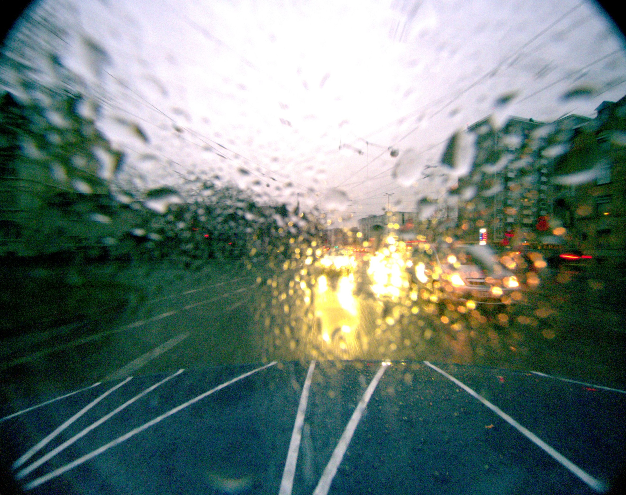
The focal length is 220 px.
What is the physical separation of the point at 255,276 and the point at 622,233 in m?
36.4

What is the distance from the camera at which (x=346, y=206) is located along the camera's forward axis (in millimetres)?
21209

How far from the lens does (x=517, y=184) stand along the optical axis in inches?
2704

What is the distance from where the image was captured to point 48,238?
85.0 feet

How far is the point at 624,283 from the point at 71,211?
47.1 m

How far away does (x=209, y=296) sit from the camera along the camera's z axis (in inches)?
296

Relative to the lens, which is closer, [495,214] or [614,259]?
[614,259]

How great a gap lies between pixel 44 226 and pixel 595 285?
47.3m

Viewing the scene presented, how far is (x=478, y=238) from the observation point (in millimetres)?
72013

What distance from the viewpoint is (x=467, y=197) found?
75.6 metres

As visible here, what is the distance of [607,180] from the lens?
23.6 meters

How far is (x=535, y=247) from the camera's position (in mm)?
40784

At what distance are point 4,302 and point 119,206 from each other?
27273 millimetres

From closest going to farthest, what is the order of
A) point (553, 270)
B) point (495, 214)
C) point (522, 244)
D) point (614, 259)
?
point (553, 270)
point (614, 259)
point (522, 244)
point (495, 214)

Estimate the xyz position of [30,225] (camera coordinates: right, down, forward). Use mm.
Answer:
(-32956, -2813, 25564)

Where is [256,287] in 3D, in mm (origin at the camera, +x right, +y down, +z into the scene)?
(-2291, 1493, 8667)

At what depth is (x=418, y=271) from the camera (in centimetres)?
714

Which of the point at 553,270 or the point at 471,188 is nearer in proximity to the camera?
the point at 553,270

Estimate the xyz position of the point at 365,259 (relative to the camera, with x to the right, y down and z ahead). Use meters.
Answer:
(14.07, 2.58, 60.94)

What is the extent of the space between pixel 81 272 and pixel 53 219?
2105 cm

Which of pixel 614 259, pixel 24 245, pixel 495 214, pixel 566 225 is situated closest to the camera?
pixel 614 259

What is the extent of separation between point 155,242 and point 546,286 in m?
35.4
